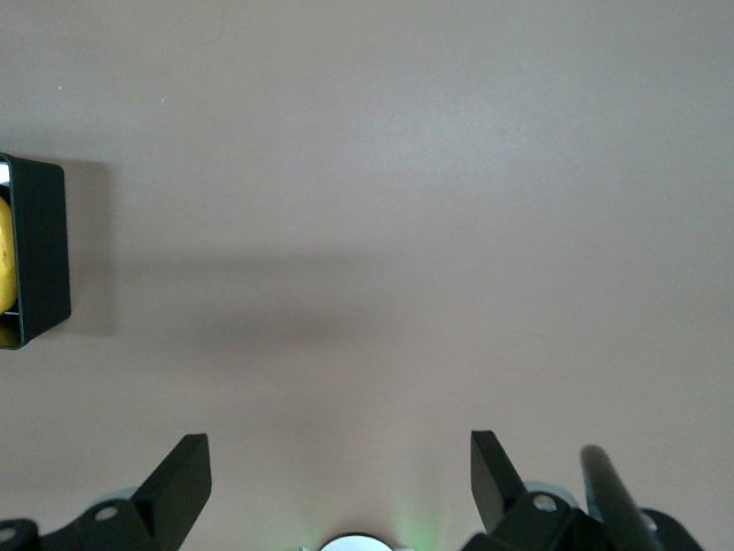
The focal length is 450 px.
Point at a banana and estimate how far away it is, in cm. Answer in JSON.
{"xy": [8, 284], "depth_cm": 53.7}
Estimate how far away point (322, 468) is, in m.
0.694
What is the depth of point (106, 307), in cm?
65.2
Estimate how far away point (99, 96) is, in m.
0.593
